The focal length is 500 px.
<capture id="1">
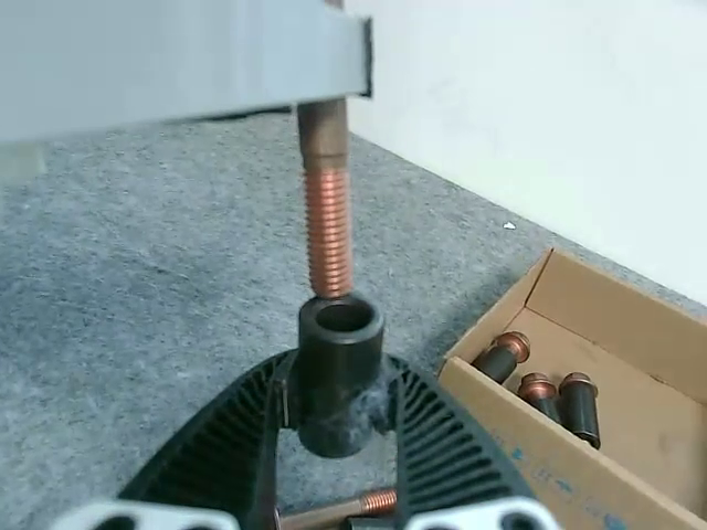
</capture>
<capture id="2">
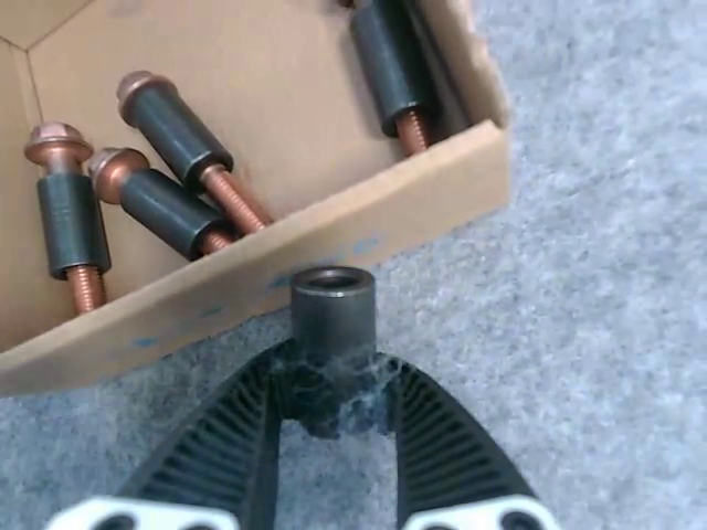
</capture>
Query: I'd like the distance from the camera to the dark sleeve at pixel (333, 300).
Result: The camera sees the dark sleeve at pixel (333, 300) at a depth of 10.3 cm.
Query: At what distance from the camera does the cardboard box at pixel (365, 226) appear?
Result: From where the picture was taken, the cardboard box at pixel (365, 226) is about 11.0 cm away.
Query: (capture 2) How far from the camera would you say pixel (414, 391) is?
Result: Measured from the camera, pixel (414, 391) is 11.2 cm away.
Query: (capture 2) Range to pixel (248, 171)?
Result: The estimated depth of pixel (248, 171) from the camera is 16.5 cm.
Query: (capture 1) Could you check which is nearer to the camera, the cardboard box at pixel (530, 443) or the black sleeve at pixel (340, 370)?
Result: Checking the cardboard box at pixel (530, 443) against the black sleeve at pixel (340, 370), the one with less depth is the black sleeve.
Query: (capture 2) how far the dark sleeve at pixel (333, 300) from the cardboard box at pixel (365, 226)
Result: In the real scene, the dark sleeve at pixel (333, 300) and the cardboard box at pixel (365, 226) are separated by 1.8 cm, point to point.
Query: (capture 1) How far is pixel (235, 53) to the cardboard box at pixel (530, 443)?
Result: The direct distance between pixel (235, 53) and the cardboard box at pixel (530, 443) works out to 20.0 cm.
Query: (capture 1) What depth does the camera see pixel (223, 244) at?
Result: Measured from the camera, pixel (223, 244) is 34.9 cm away.
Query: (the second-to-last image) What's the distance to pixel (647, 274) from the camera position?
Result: From where the picture was taken, pixel (647, 274) is about 43.7 cm away.
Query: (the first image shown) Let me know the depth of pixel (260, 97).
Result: The scene depth at pixel (260, 97) is 7.2 cm.
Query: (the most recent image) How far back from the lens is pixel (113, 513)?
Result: From the lens, pixel (113, 513) is about 7.1 cm away.
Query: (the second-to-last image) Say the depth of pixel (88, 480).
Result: Pixel (88, 480) sits 20.2 cm from the camera.
